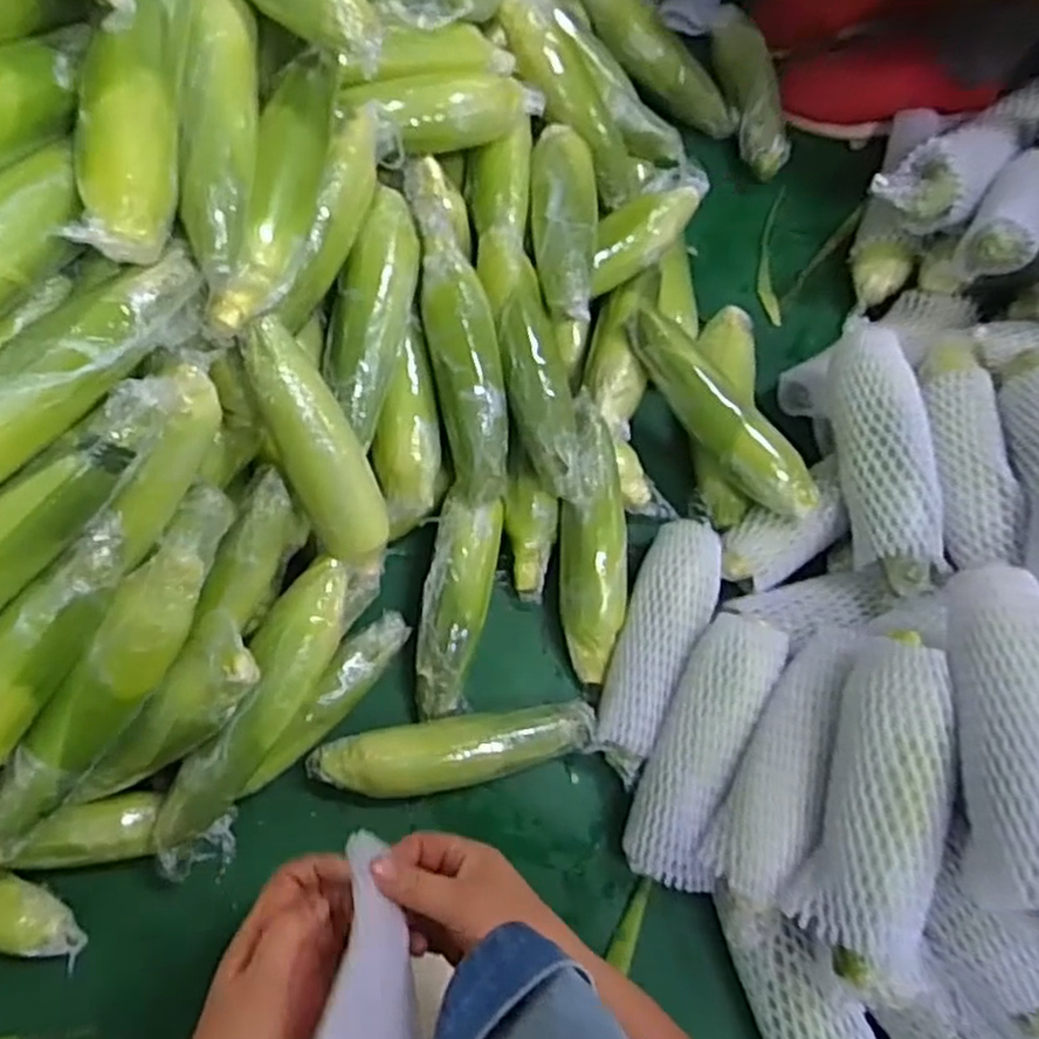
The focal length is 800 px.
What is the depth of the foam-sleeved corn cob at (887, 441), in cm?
69.3
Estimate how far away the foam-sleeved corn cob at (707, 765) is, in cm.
63.8
